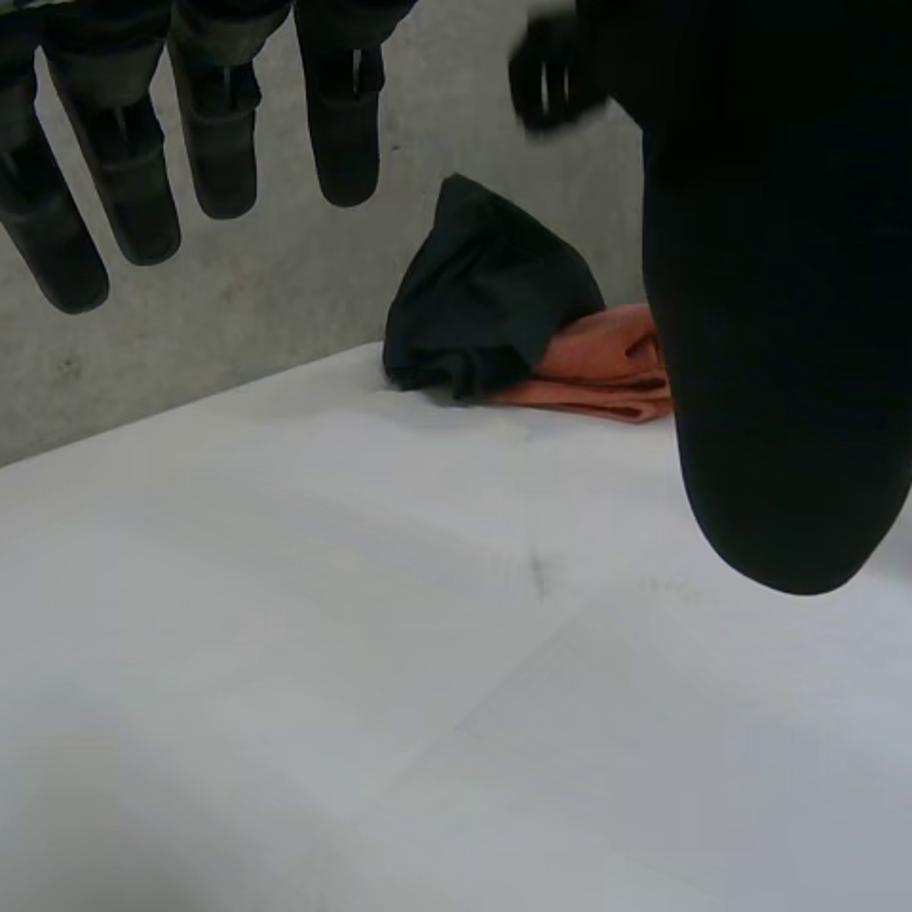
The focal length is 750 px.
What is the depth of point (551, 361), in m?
0.669
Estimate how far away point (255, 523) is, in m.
0.521
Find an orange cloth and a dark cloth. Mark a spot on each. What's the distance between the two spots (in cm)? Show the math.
Orange cloth: pixel (599, 369), depth: about 62.4 cm
Dark cloth: pixel (494, 284), depth: about 70.8 cm
Offset across the image: about 11.7 cm
Depth offset = 70.8 - 62.4 = 8.4 cm
Distance = sqrt(offset across the image^2 + depth offset^2) = sqrt(11.7^2 + 8.4^2) = 14.4 cm
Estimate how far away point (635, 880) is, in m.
0.239
